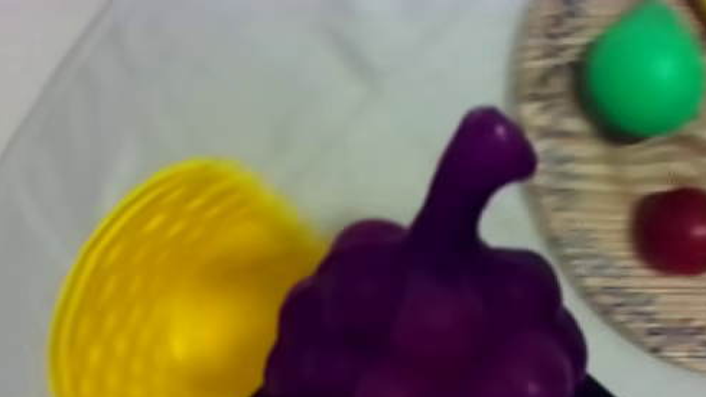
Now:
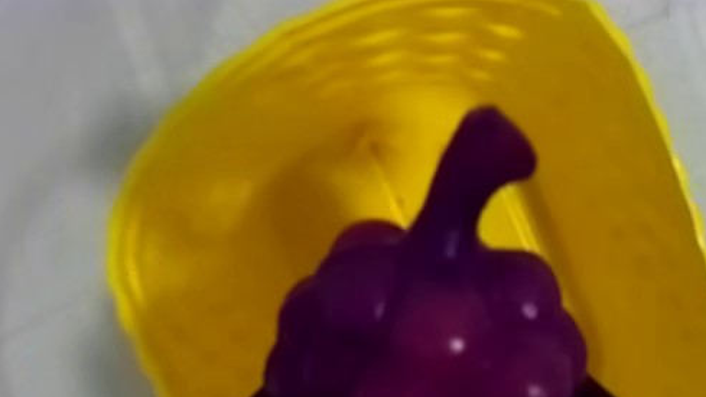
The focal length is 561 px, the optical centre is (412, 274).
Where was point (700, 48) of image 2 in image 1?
[419, 103]
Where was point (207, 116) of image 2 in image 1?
[78, 313]
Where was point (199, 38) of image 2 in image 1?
hidden
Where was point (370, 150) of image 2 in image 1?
[216, 288]
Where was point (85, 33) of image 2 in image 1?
[30, 264]
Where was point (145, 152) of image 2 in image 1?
[51, 345]
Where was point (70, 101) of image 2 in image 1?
[37, 314]
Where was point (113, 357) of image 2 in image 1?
out of view
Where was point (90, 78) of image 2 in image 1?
[44, 294]
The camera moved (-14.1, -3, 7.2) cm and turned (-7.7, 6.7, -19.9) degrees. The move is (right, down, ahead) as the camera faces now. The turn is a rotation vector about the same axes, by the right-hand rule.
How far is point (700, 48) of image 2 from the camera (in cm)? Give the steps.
Match in image 1: (419, 103)
Lens distortion: too large to triangulate
Depth ≈ 24.7 cm
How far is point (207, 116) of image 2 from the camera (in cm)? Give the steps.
Match in image 1: (78, 313)
Lens distortion: too large to triangulate
Depth ≈ 18.0 cm
